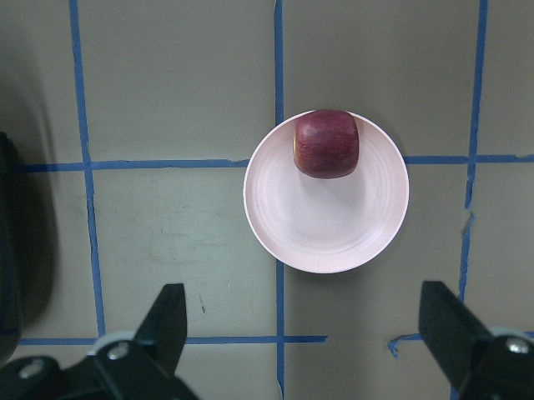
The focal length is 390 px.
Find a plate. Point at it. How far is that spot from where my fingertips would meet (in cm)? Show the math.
Where the fingertips would meet: at (301, 293), depth ≈ 15.9 cm
Plate: at (321, 225), depth ≈ 49.2 cm
Ahead = object depth − fingertip depth = 49.2 − 15.9 = 33.3 cm
Right of the fingertips ≈ 4.9 cm
Down from the fingertips ≈ -0.5 cm
Total distance = √(ahead² + right² + down²) = √(33.3² + 4.9² + (-0.5)²) = 33.7 cm
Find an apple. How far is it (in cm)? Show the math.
Pixel: (327, 139)
Opposite edges: (326, 109), (326, 178)
Apparent size = 178 − 109 = 69 px
Real size ≈ 7.4 cm
Depth = focal length × real size ÷ apparent size = 390 × 7.4 ÷ 69 = 41.8 cm
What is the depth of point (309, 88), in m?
0.47
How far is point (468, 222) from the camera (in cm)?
49.9
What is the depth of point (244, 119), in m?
0.48
